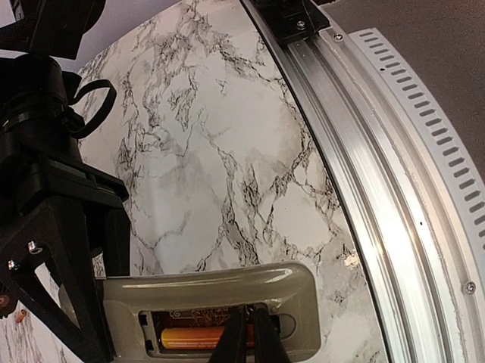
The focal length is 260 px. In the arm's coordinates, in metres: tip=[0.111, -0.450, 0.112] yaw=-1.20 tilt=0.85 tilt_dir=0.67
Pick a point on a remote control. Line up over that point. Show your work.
Remote control: pixel (213, 292)
Going straight down, the gripper lands at: (249, 319)
Gap right in the picture ≈ -0.015 m
Gap up in the picture ≈ 0.011 m
Picture right, in the arm's axes = (cos(yaw), sin(yaw)) = (cos(-1.20), sin(-1.20)) = (0.362, -0.932)
Picture up, in the arm's axes = (-sin(yaw), cos(yaw)) = (0.932, 0.362)
Move = gap right · picture right + gap up · picture up = -0.015 · (0.362, -0.932) + 0.011 · (0.932, 0.362) = (0.005, 0.018) m
Target = tip + move = (0.111, -0.450) + (0.005, 0.018) = (0.116, -0.432) m
Distance to move = √(0.005² + 0.018²) = 0.019 m
Lined up to begin with (within 0.02 m)? 0.019 < 0.02, so yes
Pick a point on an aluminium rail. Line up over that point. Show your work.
Aluminium rail: pixel (379, 197)
Going straight down, the gripper lands at: (249, 319)
Gap right in the picture ≈ 0.075 m
Gap up in the picture ≈ 0.073 m
Picture right, in the arm's axes = (cos(yaw), sin(yaw)) = (cos(-1.20), sin(-1.20)) = (0.362, -0.932)
Picture up, in the arm's axes = (-sin(yaw), cos(yaw)) = (0.932, 0.362)
Move = gap right · picture right + gap up · picture up = 0.075 · (0.362, -0.932) + 0.073 · (0.932, 0.362) = (0.095, -0.043) m
Target = tip + move = (0.111, -0.450) + (0.095, -0.043) = (0.206, -0.493) m
Distance to move = √(0.095² + (-0.043)²) = 0.104 m
Lined up to begin with (within 0.02 m)? 0.104 ≥ 0.02, so no
